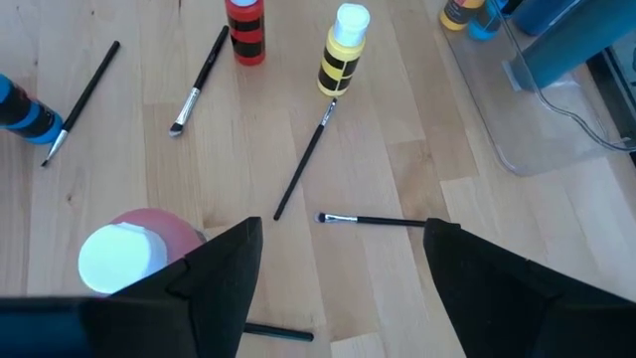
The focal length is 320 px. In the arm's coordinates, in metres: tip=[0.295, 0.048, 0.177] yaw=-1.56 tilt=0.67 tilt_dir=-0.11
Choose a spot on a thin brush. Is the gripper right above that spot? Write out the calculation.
Thin brush: pixel (323, 218)
Where the gripper would land: (307, 260)
Gap right in the image ≈ 0.014 m
Gap up in the image ≈ 0.039 m
Image right, in the arm's axes = (cos(yaw), sin(yaw)) = (cos(-1.56), sin(-1.56)) = (0.011, -1.000)
Image up, in the arm's axes = (-sin(yaw), cos(yaw)) = (1.000, 0.011)
Move = gap right * image right + gap up * image up = 0.014 * (0.011, -1.000) + 0.039 * (1.000, 0.011) = (0.039, -0.014) m
New position = tip + move = (0.295, 0.048) + (0.039, -0.014) = (0.334, 0.034) m
Distance to move = sqrt(0.039^2 + (-0.014)^2) = 0.041 m
Lined up (within 0.02 m)? 0.041 >= 0.02, so no
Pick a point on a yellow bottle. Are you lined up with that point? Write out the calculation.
Yellow bottle: pixel (345, 38)
Where the gripper would land: (307, 260)
Gap right in the image ≈ 0.023 m
Gap up in the image ≈ 0.172 m
Image right, in the arm's axes = (cos(yaw), sin(yaw)) = (cos(-1.56), sin(-1.56)) = (0.011, -1.000)
Image up, in the arm's axes = (-sin(yaw), cos(yaw)) = (1.000, 0.011)
Move = gap right * image right + gap up * image up = 0.023 * (0.011, -1.000) + 0.172 * (1.000, 0.011) = (0.172, -0.021) m
New position = tip + move = (0.295, 0.048) + (0.172, -0.021) = (0.467, 0.027) m
Distance to move = sqrt(0.172^2 + (-0.021)^2) = 0.173 m
Lined up (within 0.02 m)? 0.173 >= 0.02, so no
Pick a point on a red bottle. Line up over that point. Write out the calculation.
Red bottle: pixel (250, 24)
Where the gripper would land: (307, 260)
Gap right in the image ≈ -0.058 m
Gap up in the image ≈ 0.200 m
Image right, in the arm's axes = (cos(yaw), sin(yaw)) = (cos(-1.56), sin(-1.56)) = (0.011, -1.000)
Image up, in the arm's axes = (-sin(yaw), cos(yaw)) = (1.000, 0.011)
Move = gap right * image right + gap up * image up = -0.058 * (0.011, -1.000) + 0.200 * (1.000, 0.011) = (0.199, 0.060) m
New position = tip + move = (0.295, 0.048) + (0.199, 0.060) = (0.494, 0.108) m
Distance to move = sqrt(0.199^2 + 0.060^2) = 0.208 m
Lined up already (within 0.02 m)? 0.208 >= 0.02, so no
